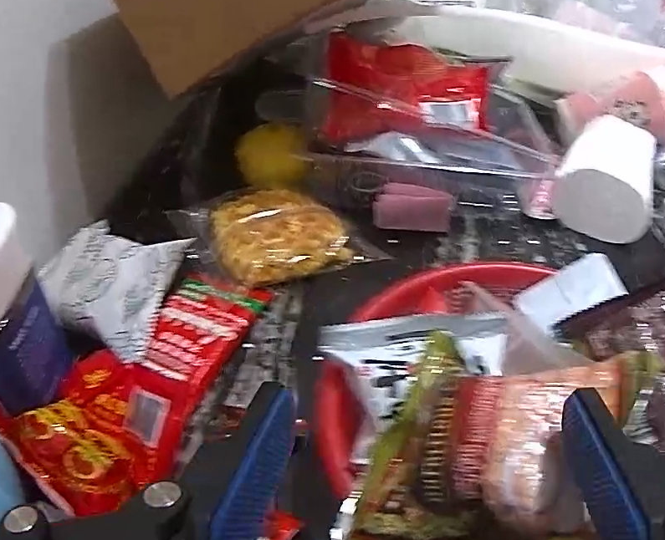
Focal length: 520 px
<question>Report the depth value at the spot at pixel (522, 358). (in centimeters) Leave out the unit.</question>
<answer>19.1</answer>
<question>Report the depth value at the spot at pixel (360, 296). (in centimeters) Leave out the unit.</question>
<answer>32.3</answer>
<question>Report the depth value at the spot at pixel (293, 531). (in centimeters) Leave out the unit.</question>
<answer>19.2</answer>
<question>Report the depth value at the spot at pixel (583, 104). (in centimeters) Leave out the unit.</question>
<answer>44.6</answer>
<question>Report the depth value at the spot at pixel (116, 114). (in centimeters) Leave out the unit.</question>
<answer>40.9</answer>
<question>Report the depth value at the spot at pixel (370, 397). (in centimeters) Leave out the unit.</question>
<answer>17.9</answer>
